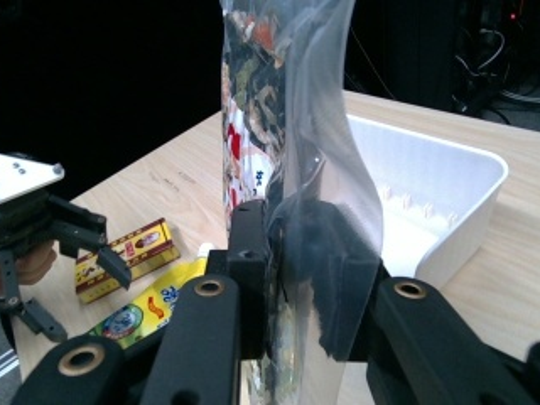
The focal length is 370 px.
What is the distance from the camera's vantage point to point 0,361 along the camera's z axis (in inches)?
46.96

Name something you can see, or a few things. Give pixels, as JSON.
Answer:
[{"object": "bag", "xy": [274, 102]}]

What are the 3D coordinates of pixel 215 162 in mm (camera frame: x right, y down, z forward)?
(-86, -62, 574)

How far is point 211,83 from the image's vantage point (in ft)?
4.314

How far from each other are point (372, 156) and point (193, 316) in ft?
1.214

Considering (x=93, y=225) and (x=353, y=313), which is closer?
(x=353, y=313)

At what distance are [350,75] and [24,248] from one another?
149.1 centimetres

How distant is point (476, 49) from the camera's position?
60.98 inches

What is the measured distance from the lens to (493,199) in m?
0.286

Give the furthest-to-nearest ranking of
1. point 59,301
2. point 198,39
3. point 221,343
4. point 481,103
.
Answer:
point 481,103 > point 198,39 > point 59,301 > point 221,343

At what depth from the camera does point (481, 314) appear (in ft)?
0.981

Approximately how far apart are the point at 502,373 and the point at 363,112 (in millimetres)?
562

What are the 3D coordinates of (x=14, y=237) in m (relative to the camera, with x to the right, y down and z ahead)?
(-0.211, 0.029, 0.291)

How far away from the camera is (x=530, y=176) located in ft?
1.301

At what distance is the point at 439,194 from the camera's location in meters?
0.359

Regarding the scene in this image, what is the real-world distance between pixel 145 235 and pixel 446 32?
4.210 feet

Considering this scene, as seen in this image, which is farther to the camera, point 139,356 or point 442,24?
point 442,24

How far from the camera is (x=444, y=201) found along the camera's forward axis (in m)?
0.357
